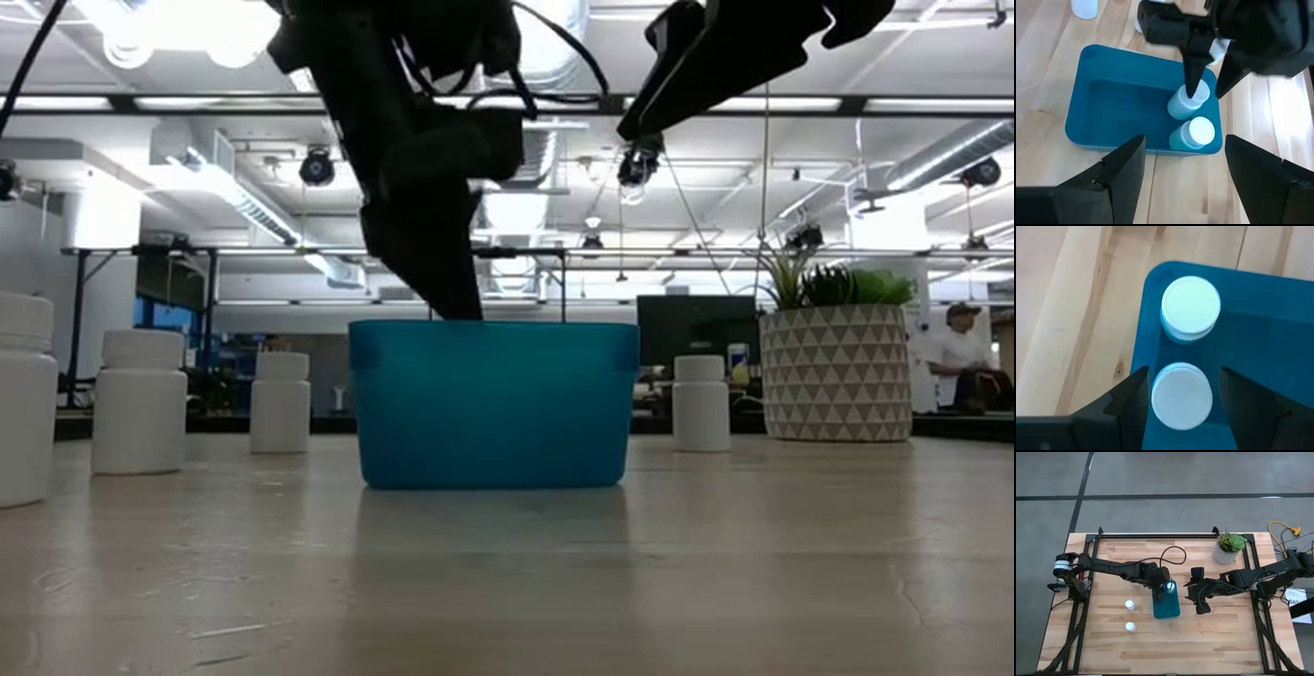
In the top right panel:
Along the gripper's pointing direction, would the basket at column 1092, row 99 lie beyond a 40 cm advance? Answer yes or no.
No
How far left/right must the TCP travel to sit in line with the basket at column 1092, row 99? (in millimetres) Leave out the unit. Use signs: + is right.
-125
